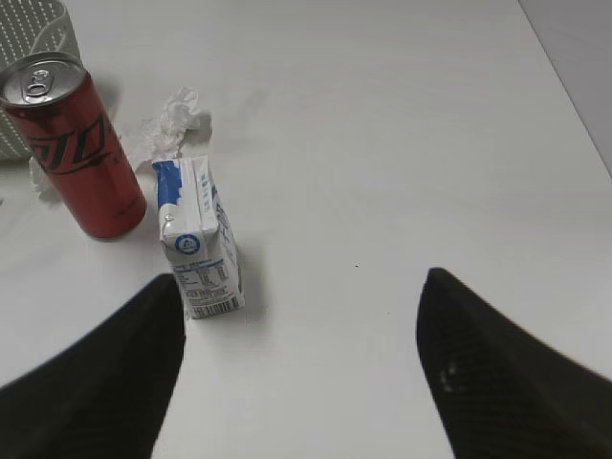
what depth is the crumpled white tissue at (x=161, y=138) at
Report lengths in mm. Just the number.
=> 440
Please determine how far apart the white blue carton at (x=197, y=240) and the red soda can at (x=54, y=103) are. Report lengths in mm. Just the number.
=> 119
